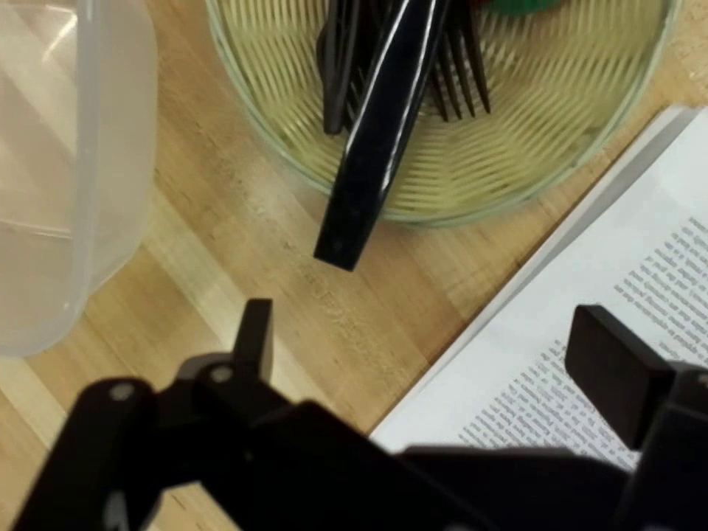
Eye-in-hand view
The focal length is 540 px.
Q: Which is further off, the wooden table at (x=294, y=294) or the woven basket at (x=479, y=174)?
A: wooden table
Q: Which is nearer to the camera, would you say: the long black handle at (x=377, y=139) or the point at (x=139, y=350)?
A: long black handle at (x=377, y=139)
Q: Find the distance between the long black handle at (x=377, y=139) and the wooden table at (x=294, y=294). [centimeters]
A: 10.6
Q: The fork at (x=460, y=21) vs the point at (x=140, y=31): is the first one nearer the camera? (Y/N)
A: Y
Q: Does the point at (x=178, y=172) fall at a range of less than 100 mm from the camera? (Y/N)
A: N
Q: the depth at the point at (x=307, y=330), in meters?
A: 0.271
